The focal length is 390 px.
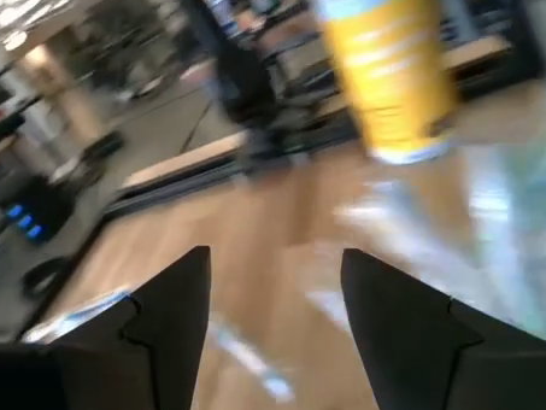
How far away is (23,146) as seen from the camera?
339.1cm

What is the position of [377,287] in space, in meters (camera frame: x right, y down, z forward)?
(0.022, 0.017, 0.084)

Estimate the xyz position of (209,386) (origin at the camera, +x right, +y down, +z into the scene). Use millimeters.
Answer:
(-60, 168, 357)

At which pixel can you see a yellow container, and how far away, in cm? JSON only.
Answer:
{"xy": [389, 66], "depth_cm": 41.0}

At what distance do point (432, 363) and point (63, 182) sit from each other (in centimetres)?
403.4

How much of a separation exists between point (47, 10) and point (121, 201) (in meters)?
4.47

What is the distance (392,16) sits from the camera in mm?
381

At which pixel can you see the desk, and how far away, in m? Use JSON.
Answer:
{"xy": [250, 235], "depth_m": 0.519}

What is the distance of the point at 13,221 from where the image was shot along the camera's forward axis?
3030 mm

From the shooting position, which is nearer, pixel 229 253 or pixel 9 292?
pixel 229 253

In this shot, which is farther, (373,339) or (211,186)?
(211,186)

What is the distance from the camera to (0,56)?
12.143ft

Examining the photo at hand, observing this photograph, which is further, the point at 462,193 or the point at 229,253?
the point at 229,253

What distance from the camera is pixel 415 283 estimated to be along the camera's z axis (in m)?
0.08

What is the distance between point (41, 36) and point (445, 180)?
489.1 cm

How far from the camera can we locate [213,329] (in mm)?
400

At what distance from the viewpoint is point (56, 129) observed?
3772 mm

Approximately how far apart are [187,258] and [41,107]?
4.37m

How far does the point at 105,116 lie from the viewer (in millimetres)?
4574
